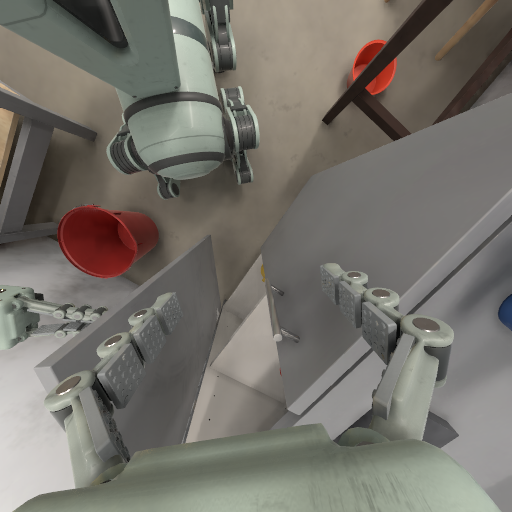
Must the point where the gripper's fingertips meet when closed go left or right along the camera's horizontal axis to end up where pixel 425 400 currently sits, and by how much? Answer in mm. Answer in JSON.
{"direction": "right", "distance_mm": 55}

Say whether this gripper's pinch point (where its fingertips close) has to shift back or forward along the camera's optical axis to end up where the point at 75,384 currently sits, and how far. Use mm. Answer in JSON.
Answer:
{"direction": "back", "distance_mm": 74}

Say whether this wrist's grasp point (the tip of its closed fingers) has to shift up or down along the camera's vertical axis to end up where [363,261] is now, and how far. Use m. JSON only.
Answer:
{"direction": "up", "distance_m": 0.021}

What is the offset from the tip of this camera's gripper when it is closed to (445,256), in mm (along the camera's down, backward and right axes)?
(-28, -3, 163)

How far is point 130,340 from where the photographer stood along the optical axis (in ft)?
0.32

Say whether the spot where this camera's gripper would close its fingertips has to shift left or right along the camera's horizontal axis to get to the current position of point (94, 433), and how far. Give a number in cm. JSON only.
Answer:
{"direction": "left", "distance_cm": 4.4}

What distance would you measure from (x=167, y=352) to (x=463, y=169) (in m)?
0.54

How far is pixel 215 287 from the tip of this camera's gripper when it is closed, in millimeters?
764

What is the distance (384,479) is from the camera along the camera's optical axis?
2.7 centimetres

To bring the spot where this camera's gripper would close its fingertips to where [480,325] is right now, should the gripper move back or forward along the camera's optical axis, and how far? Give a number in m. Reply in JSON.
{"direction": "forward", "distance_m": 0.023}

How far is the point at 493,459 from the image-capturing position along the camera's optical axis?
0.762ft

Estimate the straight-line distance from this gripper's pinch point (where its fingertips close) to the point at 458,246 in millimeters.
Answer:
175

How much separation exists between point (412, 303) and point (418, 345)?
0.13 meters

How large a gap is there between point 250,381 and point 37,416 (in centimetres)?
57.2

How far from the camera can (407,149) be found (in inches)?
11.03

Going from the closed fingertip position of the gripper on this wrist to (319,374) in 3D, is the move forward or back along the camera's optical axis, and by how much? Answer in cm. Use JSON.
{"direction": "forward", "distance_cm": 4.3}

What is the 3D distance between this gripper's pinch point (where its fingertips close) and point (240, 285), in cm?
79.1

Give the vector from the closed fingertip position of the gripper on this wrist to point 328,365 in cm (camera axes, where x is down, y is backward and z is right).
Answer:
(8.5, -4.0, 8.0)

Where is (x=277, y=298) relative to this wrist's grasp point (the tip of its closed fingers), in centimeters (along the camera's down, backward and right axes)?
(6.3, -23.8, 5.1)

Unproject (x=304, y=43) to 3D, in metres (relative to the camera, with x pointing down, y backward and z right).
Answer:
(-0.853, -0.723, 0.195)
